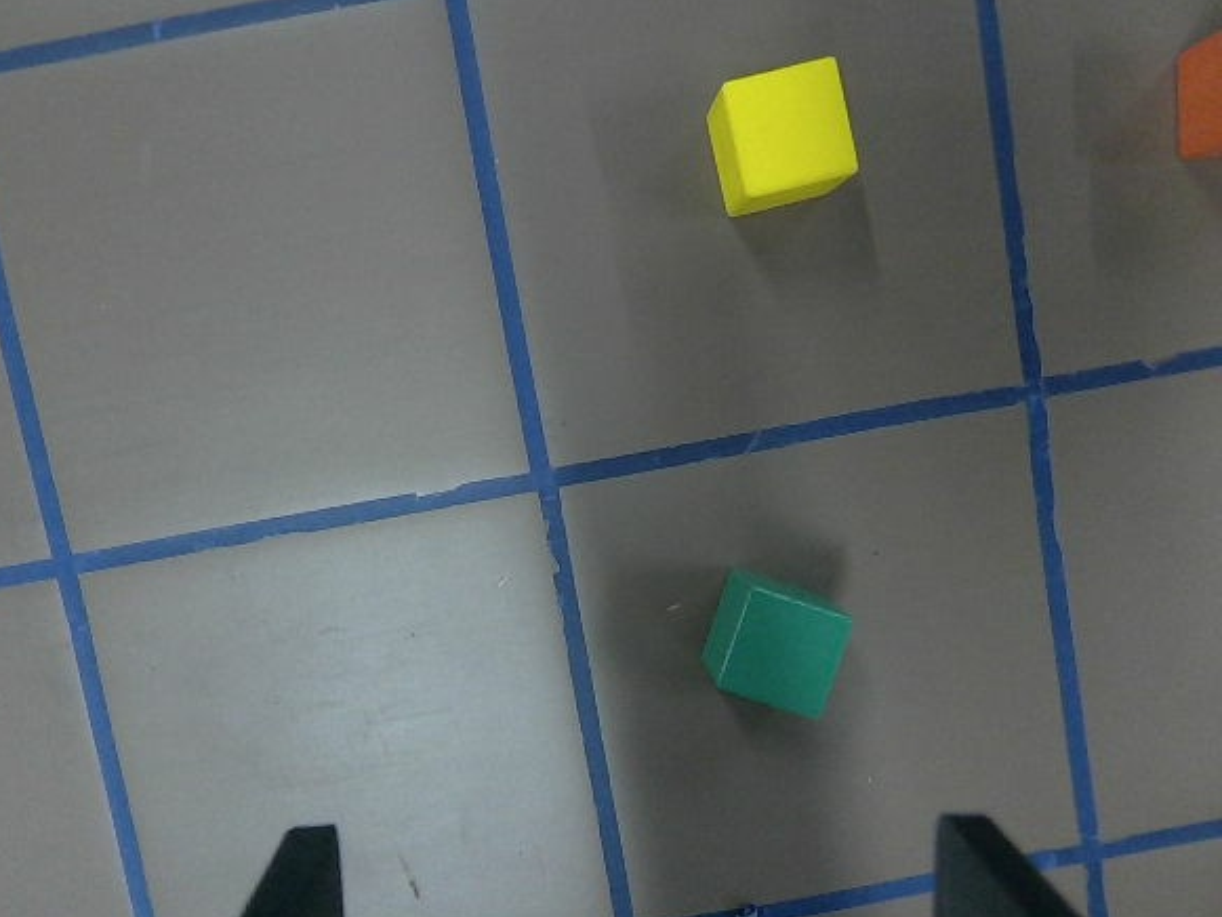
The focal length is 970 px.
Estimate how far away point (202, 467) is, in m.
0.474
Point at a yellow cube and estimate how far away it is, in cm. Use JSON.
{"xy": [781, 131], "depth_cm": 41.3}
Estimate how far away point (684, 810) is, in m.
0.493
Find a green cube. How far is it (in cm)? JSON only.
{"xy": [775, 646], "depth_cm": 43.3}
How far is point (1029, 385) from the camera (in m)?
0.472
